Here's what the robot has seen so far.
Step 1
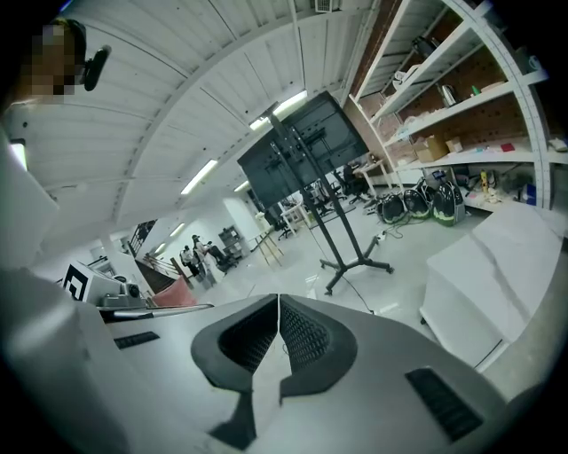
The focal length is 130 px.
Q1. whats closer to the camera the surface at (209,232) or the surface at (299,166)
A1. surface at (299,166)

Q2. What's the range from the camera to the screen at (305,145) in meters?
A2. 1.01

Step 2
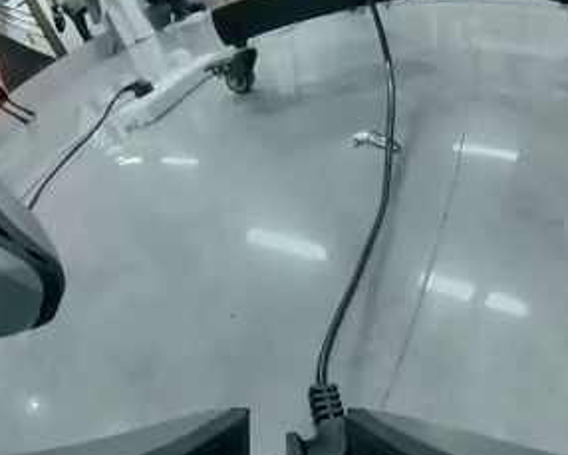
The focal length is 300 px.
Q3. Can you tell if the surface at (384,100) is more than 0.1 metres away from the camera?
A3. yes

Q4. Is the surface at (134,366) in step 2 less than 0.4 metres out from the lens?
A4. yes

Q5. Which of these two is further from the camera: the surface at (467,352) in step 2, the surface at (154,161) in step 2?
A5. surface at (154,161) in step 2

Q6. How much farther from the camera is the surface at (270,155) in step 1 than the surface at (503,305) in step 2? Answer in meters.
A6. 1.08

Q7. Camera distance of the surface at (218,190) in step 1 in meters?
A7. 4.79

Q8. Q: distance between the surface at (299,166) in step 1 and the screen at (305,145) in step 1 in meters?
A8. 0.20

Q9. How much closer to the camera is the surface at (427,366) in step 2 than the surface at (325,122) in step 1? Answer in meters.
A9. 0.86

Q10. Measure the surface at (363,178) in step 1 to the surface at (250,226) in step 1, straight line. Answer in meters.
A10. 4.05

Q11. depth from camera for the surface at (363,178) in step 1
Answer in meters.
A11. 3.08

